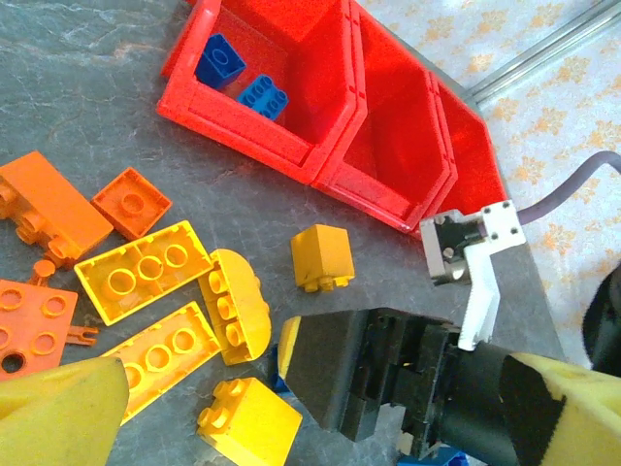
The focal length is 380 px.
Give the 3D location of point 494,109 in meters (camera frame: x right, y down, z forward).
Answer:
(0.393, -0.260, 0.790)

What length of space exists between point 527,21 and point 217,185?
27.10 inches

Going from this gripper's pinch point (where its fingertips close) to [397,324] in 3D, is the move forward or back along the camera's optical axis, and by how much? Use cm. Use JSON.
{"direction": "forward", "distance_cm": 8.2}

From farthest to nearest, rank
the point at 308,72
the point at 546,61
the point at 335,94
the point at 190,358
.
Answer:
the point at 546,61, the point at 308,72, the point at 335,94, the point at 190,358

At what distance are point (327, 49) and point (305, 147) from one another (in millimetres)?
103

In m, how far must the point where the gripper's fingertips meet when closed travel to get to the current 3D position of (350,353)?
0.092

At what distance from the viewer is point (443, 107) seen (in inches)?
17.17

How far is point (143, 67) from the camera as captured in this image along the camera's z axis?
0.868ft

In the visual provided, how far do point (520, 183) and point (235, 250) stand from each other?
66.3 cm

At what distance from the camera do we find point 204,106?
237 mm

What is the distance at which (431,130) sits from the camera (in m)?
0.368

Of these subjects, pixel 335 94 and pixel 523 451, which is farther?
pixel 335 94

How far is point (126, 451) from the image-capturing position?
0.179 meters

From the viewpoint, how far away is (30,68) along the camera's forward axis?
214 mm

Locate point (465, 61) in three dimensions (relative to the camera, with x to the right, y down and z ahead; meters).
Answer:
(0.307, -0.331, 0.728)

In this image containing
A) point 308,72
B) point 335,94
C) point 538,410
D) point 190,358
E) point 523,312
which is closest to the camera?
point 538,410

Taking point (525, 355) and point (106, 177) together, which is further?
point (106, 177)

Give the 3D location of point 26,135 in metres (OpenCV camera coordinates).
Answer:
(-0.148, -0.052, 0.200)

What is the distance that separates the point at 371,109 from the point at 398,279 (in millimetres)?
201

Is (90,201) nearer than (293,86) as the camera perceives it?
Yes

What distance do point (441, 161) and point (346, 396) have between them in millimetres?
241

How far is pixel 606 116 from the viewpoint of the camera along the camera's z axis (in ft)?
2.075

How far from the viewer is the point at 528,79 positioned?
0.741 meters

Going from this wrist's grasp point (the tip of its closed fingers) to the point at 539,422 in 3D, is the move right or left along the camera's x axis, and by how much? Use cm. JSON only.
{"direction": "right", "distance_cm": 4.7}

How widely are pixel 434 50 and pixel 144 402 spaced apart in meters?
0.727

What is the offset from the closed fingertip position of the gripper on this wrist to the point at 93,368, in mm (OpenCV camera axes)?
(-48, -5, -9)

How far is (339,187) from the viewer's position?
0.994 feet
